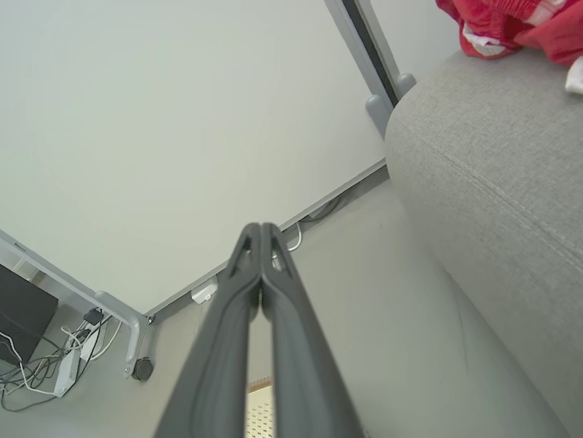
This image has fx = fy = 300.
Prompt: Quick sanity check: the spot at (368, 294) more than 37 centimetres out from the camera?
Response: Yes

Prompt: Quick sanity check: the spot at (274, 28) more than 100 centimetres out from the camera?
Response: No

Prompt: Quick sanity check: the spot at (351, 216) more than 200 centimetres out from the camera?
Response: No

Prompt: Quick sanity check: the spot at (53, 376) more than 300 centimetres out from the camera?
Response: No

